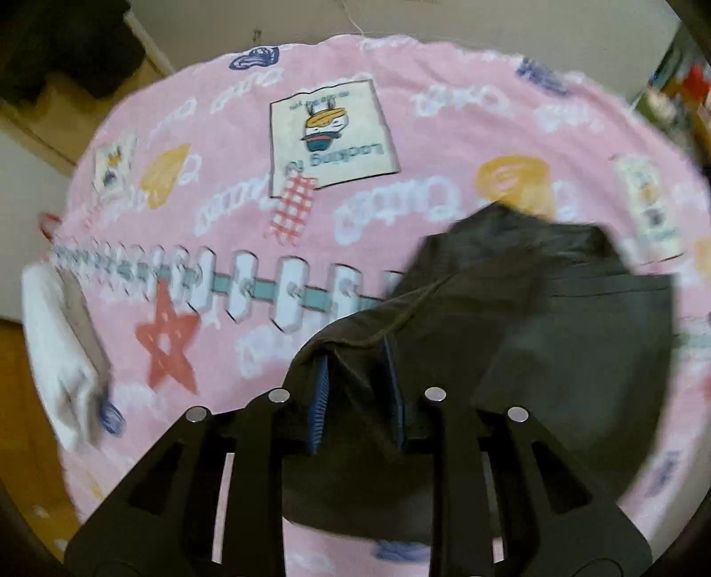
Between the pink patterned blanket seen at (231,147) and point (268,75), what's the distance? It may not be in the frame, in which case answer "None". -> 18.9 cm
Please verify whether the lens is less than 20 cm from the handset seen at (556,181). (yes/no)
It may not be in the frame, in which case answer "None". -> None
How far does the camera sit from point (178,320)? -> 33.4 cm
Estimate depth: point (329,307). -> 30.9 cm
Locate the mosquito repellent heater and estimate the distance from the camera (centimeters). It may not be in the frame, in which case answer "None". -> None
